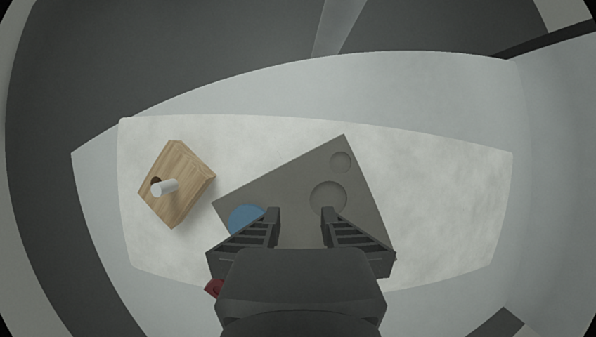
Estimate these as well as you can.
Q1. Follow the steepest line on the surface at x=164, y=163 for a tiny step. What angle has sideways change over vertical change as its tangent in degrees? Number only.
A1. 90

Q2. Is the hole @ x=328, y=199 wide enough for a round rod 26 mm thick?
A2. yes

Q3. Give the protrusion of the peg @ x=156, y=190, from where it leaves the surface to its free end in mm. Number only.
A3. 34

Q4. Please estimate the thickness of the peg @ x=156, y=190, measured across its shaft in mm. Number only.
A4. 13

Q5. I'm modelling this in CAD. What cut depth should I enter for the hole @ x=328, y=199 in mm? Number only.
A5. 5

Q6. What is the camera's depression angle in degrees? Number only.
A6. 84

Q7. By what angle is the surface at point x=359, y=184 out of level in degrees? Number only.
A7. 0

